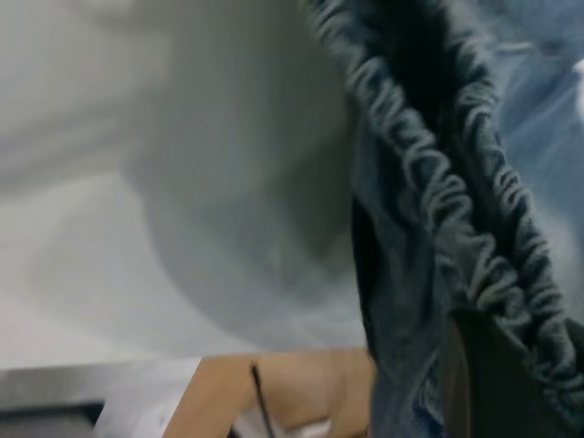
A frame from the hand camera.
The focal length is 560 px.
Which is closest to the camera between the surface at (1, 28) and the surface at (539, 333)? surface at (539, 333)
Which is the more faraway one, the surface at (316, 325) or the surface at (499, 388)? surface at (316, 325)
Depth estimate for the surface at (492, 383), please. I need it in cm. 9.5
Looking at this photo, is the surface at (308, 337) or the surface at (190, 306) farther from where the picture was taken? surface at (308, 337)
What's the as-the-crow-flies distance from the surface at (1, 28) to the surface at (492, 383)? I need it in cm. 14.4
